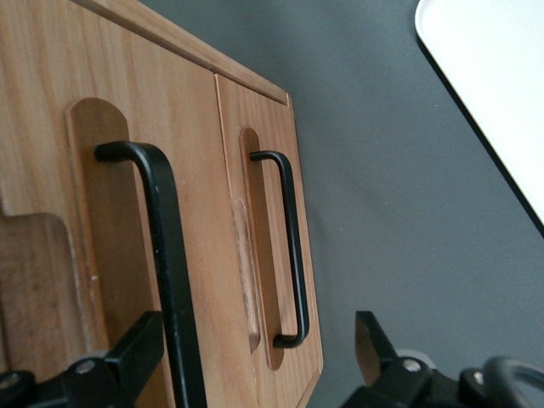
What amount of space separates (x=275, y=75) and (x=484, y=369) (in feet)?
1.238

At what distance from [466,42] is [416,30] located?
0.163 ft

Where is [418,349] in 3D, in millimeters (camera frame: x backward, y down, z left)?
(-372, 167, -164)

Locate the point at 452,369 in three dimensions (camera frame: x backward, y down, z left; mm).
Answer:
(-359, 183, -196)

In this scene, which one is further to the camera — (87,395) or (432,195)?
(432,195)

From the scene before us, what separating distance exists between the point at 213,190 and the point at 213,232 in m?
0.028

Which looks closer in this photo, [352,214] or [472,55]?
[472,55]

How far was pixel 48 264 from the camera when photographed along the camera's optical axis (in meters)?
0.119

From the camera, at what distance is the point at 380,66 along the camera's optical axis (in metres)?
0.353

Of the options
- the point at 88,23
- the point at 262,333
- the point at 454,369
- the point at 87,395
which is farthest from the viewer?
the point at 454,369

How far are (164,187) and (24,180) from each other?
0.047m

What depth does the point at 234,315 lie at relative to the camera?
0.234 m

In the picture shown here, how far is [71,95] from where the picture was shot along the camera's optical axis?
132 mm

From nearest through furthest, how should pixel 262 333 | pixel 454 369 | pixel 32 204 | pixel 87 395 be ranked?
pixel 87 395 → pixel 32 204 → pixel 262 333 → pixel 454 369

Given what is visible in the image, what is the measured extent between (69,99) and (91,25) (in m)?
0.039

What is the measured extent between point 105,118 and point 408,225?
0.316 m

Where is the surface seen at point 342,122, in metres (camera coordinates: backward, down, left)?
(-0.377, -0.094, -0.077)

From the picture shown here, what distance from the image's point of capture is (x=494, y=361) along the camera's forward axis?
0.092 metres

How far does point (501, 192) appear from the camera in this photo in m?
0.321

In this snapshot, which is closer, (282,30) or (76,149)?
(76,149)

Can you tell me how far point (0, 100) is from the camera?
0.109 metres

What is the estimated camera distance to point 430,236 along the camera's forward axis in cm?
35.3

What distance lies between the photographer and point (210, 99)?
229 mm
